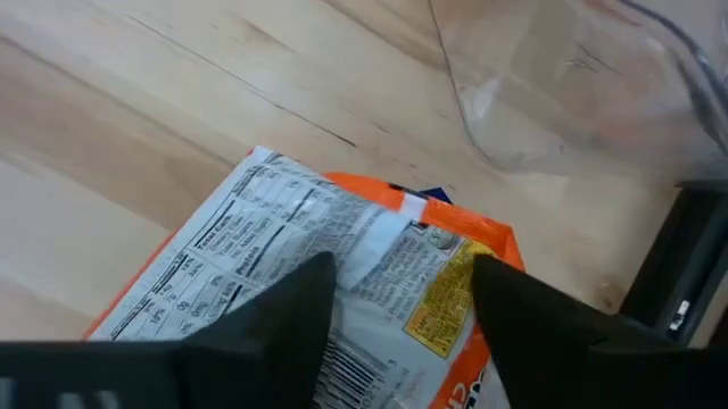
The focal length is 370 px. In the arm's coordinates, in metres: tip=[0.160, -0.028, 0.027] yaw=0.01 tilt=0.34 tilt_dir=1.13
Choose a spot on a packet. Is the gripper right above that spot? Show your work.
Packet: pixel (340, 238)
Going straight down, the gripper lands at: (406, 270)
Error right in the picture ≈ -0.019 m
Error up in the picture ≈ 0.010 m
Picture right, in the arm's axes = (cos(yaw), sin(yaw)) = (cos(0.01), sin(0.01)) = (1.000, 0.010)
Picture up, in the arm's axes = (-sin(yaw), cos(yaw)) = (-0.010, 1.000)
Move = error right × picture right + error up × picture up = -0.019 × (1.000, 0.010) + 0.010 × (-0.010, 1.000) = (-0.019, 0.010) m
Target = tip + move = (0.160, -0.028) + (-0.019, 0.010) = (0.141, -0.018) m
Distance to move = √((-0.019)² + 0.010²) = 0.021 m
Lined up (within 0.02 m)? 0.021 ≥ 0.02, so no
